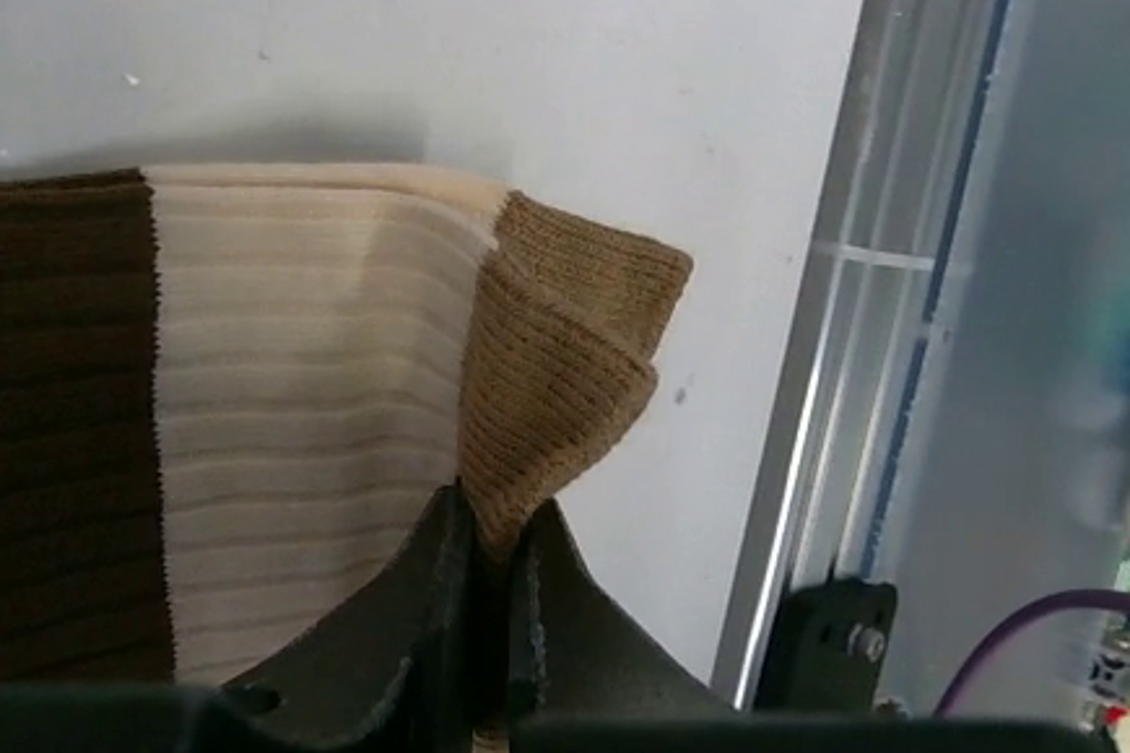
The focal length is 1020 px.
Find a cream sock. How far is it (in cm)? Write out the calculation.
Pixel: (302, 416)
Endpoints: (156, 426), (457, 415)
Size in pixels = √((457 - 156)² + (426 - 415)²) = 301 px
Physical size ≈ 4.0 cm
Depth = focal length × physical size / size in pixels = 1020 × 4.0 / 301 = 13.6 cm
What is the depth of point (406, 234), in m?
0.135
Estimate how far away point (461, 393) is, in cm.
13.9
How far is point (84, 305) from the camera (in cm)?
12.2
